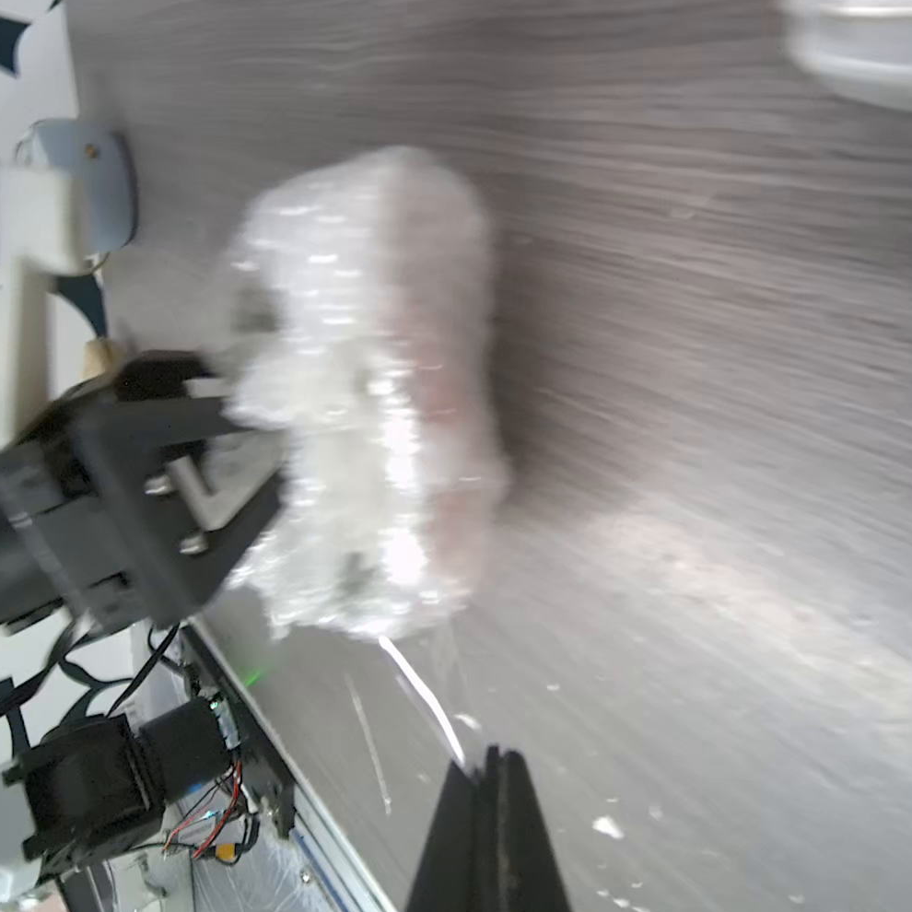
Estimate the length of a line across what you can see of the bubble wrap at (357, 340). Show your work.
Actual size ≈ 12.8 cm
Edges: (346, 161), (376, 638)
Apparent size = √((376 − 346)² + (638 − 161)²) = 478 px
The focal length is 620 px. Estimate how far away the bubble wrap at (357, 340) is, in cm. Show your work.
Distance = focal length × actual size ÷ apparent size = 620 × 12.8 ÷ 478 = 16.6 cm
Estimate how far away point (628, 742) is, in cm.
21.5
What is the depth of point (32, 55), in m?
0.527
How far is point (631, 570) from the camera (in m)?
0.198
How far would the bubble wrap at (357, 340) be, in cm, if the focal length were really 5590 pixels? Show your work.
Distance = focal length × actual size ÷ apparent size = 5590 × 12.8 ÷ 478 = 149.7 cm
